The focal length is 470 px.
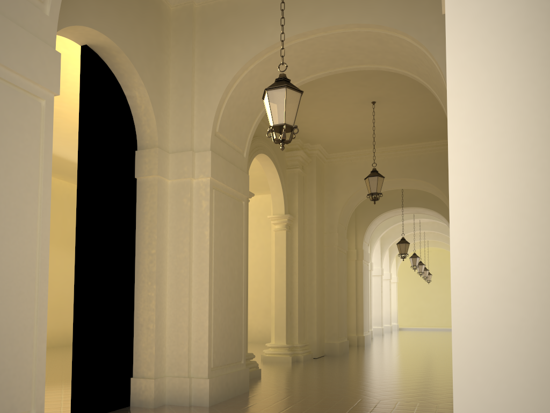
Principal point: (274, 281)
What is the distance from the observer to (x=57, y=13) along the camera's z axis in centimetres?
460

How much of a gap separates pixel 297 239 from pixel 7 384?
10629 mm

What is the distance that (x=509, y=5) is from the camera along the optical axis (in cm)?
184

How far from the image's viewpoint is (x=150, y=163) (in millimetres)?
7352

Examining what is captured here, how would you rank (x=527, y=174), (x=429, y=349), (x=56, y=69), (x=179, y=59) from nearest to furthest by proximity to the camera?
(x=527, y=174) → (x=56, y=69) → (x=179, y=59) → (x=429, y=349)

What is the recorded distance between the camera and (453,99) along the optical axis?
1.90 m

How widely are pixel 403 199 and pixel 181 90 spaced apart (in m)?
13.3

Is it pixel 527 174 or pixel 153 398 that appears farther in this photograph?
pixel 153 398

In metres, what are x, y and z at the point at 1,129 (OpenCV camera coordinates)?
(-2.35, -1.30, 4.04)

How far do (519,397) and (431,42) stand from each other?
5.99 meters

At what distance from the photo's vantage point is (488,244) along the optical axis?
182 cm

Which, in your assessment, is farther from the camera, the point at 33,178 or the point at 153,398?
the point at 153,398

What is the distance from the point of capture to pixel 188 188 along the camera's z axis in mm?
7483

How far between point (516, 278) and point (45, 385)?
9419 millimetres

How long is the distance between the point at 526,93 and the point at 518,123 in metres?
0.12

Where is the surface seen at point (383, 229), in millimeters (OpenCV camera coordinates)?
(5646, -2724, 24540)

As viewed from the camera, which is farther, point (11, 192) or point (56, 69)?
point (56, 69)

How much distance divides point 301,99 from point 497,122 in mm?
10339

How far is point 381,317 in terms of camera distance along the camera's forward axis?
28085 mm

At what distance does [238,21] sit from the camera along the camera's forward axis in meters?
7.44

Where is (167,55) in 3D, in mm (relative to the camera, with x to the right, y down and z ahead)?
(-1749, -3685, 7679)

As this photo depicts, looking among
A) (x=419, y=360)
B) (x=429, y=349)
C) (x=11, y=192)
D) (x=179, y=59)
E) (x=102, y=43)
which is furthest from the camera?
(x=429, y=349)

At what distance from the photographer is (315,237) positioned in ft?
48.0
